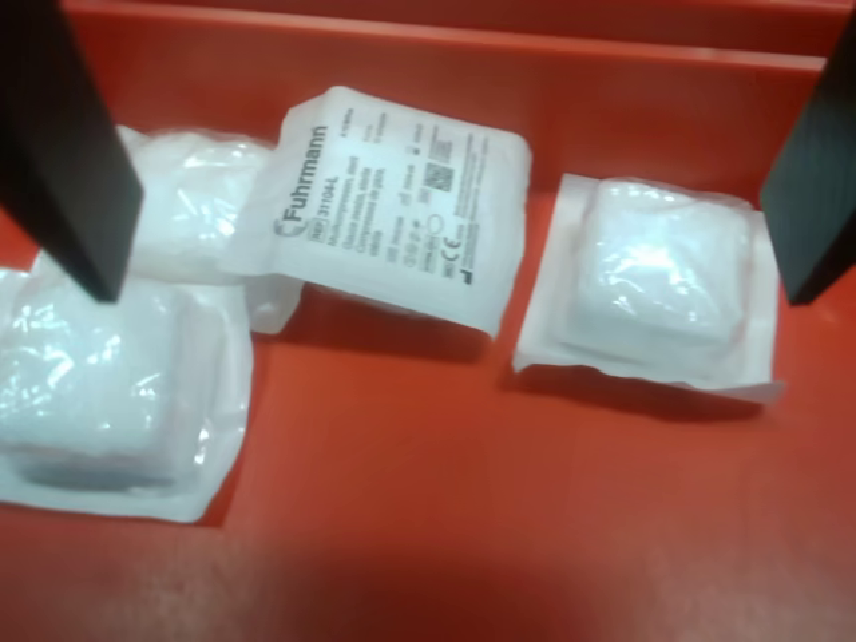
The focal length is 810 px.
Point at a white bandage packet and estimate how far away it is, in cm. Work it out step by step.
Position in the image: (658, 284)
Opposite edges: (540, 269), (778, 301)
Apparent span = √((778 − 540)² + (301 − 269)²) = 240 px
Physical span ≈ 7.1 cm
Depth = focal length × physical span ÷ apparent span = 810 × 7.1 ÷ 240 = 24.0 cm
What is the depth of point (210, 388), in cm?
23.2
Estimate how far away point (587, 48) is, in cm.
23.2
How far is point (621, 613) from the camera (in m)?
0.206
